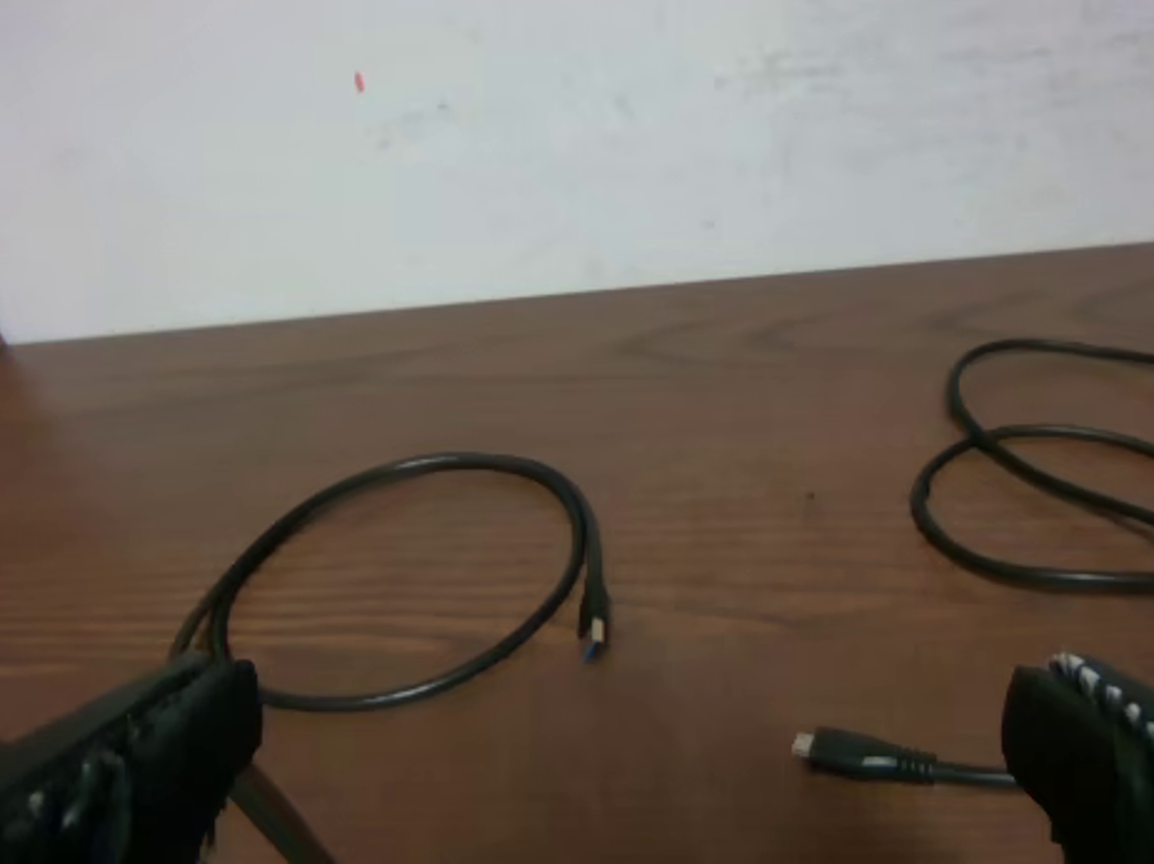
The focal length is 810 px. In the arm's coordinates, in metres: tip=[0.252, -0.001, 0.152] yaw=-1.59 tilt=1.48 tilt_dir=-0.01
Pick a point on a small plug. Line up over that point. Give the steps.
Small plug: at (843, 752)
Going straight down, the gripper lands: below the image
Offset right in the image ≈ 0.053 m
Offset up in the image ≈ 0.108 m
Image right, in the arm's axes = (cos(yaw), sin(yaw)) = (cos(-1.59), sin(-1.59)) = (-0.019, -1.000)
Image up, in the arm's axes = (-sin(yaw), cos(yaw)) = (1.000, -0.019)
Move = offset right × image right + offset up × image up = 0.053 × (-0.019, -1.000) + 0.108 × (1.000, -0.019) = (0.107, -0.055) m
Target = tip + move = (0.252, -0.001) + (0.107, -0.055) = (0.359, -0.056) m
Distance to move = √(0.107² + (-0.055)²) = 0.120 m
Lined up before the move (within 0.02 m)? 0.120 ≥ 0.02, so no
